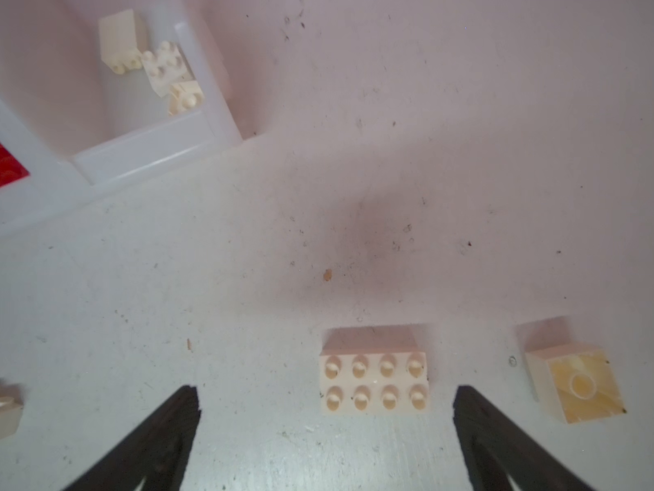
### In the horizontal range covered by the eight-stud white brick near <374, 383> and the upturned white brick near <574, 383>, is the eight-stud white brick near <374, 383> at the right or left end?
Left.

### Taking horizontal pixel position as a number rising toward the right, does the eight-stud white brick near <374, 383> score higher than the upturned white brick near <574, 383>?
No.

